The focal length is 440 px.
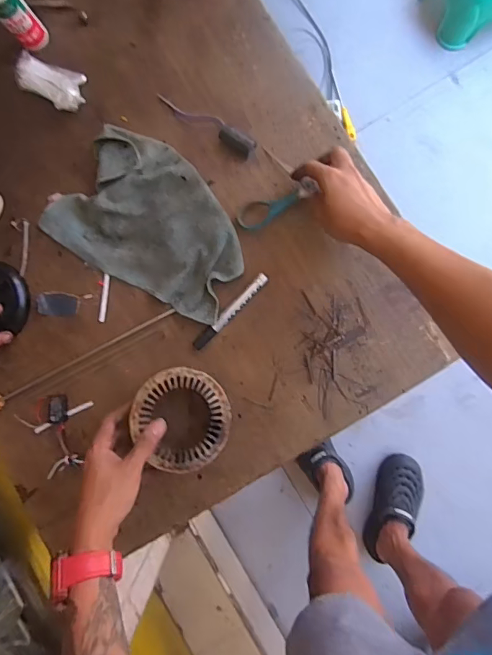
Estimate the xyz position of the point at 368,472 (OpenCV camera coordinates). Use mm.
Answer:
(334, 388, 1265)

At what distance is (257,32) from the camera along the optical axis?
1.895 feet

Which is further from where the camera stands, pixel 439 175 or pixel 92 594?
pixel 439 175

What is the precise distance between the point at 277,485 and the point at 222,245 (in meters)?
0.897

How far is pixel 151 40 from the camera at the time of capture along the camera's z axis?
1.951 ft

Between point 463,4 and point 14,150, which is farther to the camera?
point 463,4

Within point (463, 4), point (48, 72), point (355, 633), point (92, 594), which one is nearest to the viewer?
point (92, 594)

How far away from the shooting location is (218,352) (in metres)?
0.606

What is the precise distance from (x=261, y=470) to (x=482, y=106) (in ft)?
4.038

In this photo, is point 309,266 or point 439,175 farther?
point 439,175

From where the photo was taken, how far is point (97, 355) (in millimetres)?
622

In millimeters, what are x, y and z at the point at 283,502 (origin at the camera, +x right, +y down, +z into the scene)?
(103, 474, 1283)

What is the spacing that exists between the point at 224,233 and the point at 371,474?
94.1 centimetres

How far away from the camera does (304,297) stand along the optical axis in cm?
59.6

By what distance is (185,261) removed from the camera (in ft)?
1.931

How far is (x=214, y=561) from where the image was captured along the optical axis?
1.145 meters

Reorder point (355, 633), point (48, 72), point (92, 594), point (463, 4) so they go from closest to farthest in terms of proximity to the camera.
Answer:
point (92, 594)
point (48, 72)
point (355, 633)
point (463, 4)

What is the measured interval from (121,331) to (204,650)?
0.899 m

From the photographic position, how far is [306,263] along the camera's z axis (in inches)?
23.36

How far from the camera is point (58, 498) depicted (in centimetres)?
63.4

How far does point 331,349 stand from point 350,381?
48 mm

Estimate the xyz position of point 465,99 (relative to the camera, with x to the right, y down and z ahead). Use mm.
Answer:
(646, -672, 1215)

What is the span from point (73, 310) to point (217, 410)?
25.0cm
